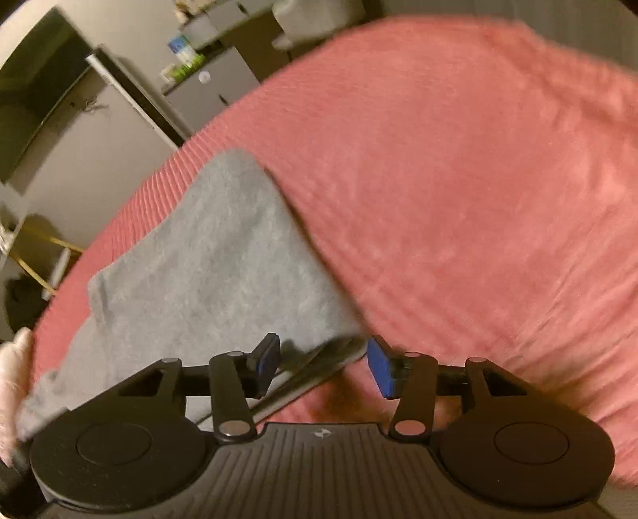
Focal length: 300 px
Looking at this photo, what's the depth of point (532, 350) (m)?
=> approx. 0.136 meters
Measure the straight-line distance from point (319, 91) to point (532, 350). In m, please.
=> approx. 0.435 meters
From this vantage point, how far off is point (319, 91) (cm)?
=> approx. 40.1 centimeters
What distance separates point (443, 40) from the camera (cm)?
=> approx. 36.3 centimeters
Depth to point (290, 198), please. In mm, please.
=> approx. 289 millimeters
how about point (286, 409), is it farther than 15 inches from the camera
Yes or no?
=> no
